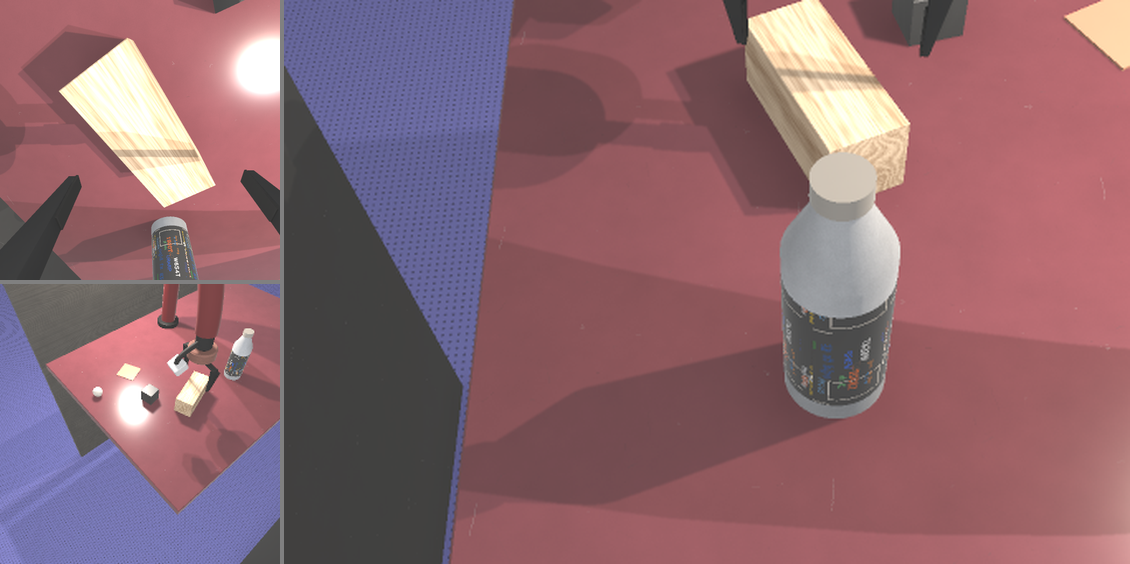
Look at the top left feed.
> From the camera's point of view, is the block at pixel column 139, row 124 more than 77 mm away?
yes
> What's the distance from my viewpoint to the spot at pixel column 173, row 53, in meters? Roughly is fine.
Close to 0.15 m.
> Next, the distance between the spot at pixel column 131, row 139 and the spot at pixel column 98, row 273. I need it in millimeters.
That's roughly 369 mm.
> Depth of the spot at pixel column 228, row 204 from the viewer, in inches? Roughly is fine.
I'd say 10 in.
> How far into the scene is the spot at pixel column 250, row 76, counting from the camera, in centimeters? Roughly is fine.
It's about 15 cm away.
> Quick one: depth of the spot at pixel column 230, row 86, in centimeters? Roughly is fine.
That's 16 cm.
